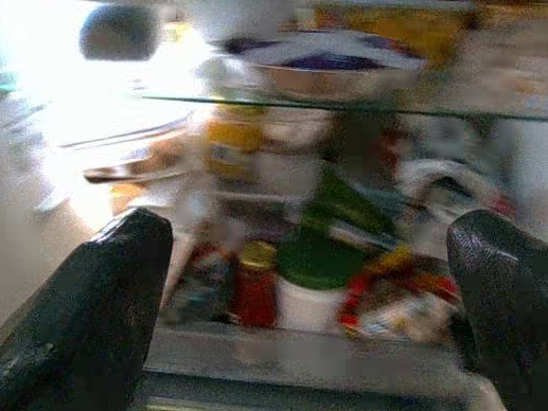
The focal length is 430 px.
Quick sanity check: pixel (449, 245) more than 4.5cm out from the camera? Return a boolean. true
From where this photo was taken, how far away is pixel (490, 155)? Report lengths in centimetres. around 44.3cm
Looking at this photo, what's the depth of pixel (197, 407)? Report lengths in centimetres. around 50.2cm
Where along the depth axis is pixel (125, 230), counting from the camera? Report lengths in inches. around 3.2in
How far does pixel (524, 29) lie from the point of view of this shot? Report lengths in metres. around 0.335m
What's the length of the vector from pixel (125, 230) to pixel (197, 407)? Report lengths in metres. around 0.483m
